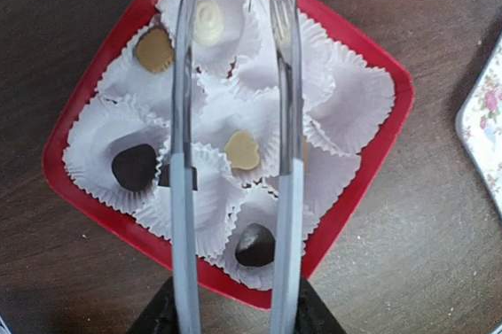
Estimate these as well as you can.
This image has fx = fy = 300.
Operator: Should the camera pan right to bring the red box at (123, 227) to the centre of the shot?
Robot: no
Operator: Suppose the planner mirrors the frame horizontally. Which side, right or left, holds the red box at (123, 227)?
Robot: right
